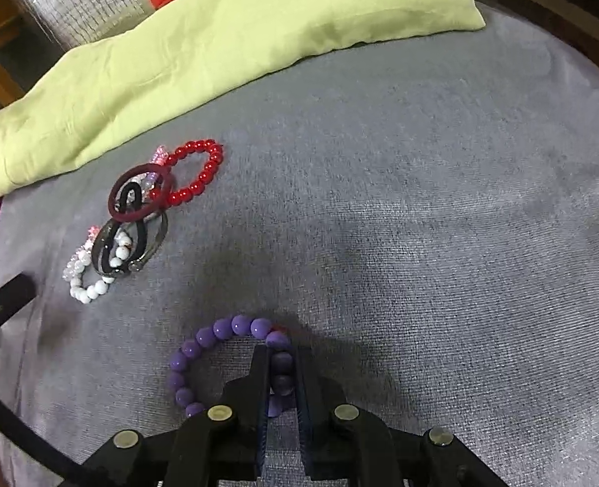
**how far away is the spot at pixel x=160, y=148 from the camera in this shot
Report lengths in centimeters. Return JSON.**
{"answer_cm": 22.1}

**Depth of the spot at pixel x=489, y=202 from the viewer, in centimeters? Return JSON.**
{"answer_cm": 13.7}

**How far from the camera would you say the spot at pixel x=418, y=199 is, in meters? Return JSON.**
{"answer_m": 0.150}

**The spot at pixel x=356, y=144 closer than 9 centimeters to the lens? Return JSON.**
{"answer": false}

